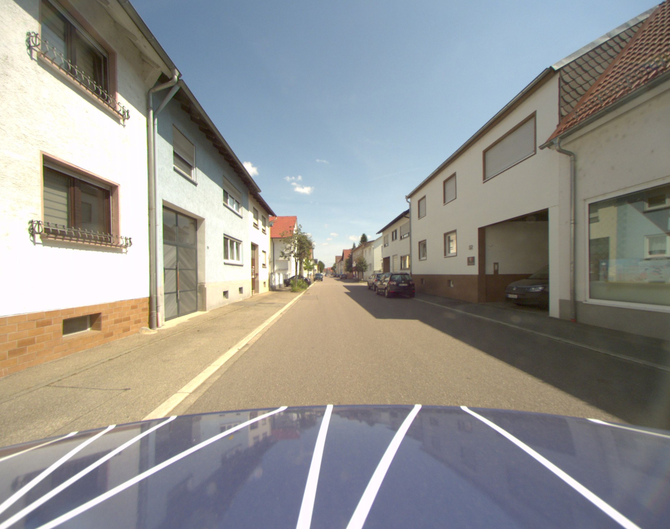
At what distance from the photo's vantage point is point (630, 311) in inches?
238

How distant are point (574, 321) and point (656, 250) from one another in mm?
2301

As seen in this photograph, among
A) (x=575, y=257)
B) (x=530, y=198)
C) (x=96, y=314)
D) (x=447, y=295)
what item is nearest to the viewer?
(x=96, y=314)

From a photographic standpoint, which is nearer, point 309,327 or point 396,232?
point 309,327

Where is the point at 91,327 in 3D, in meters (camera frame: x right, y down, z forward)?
(-4.84, 1.26, 5.02)

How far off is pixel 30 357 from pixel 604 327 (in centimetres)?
1165

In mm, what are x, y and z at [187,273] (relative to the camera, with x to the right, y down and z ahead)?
(-5262, 316, 9176)

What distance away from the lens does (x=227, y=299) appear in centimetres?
1216

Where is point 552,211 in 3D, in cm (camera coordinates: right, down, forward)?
(653, -157, 804)

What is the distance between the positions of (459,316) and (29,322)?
11.4 m

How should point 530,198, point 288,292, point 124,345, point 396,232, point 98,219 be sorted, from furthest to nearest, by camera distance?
1. point 396,232
2. point 288,292
3. point 530,198
4. point 98,219
5. point 124,345

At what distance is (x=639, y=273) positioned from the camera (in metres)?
6.28

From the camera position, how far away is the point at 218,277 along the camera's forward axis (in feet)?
36.7

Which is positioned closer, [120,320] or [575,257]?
[120,320]

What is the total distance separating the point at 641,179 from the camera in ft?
19.3

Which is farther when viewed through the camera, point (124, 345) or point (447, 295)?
point (447, 295)

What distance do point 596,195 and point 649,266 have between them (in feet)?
6.67

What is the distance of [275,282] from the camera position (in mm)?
24549

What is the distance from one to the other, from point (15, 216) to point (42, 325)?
67.8 inches

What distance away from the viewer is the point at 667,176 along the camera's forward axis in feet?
17.8

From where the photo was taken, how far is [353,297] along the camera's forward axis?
17.5 metres

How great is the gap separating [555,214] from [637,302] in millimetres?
3073

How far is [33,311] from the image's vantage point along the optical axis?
3983 millimetres
